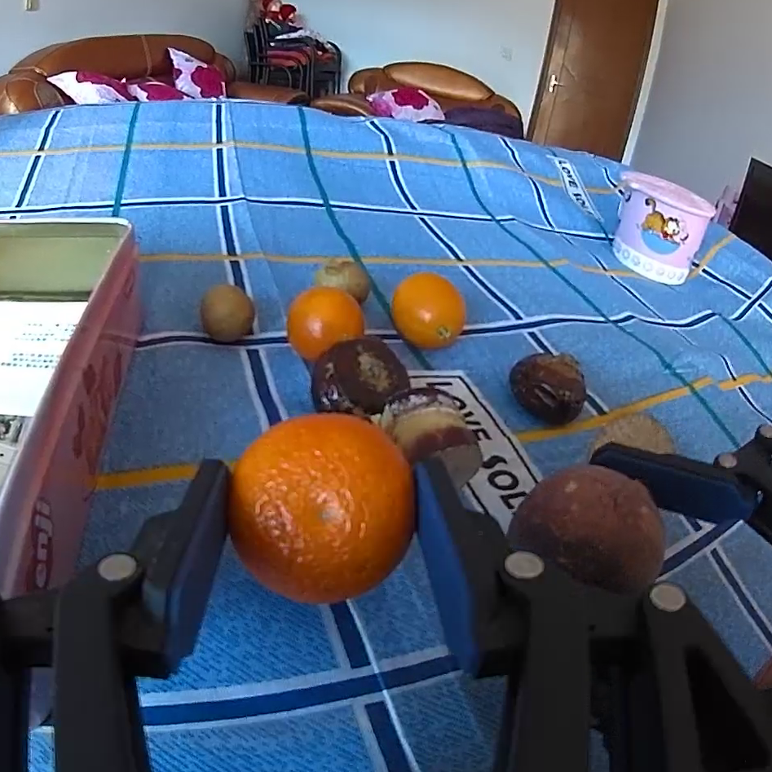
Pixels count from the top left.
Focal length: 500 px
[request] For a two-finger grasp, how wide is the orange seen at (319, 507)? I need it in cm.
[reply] 4.2
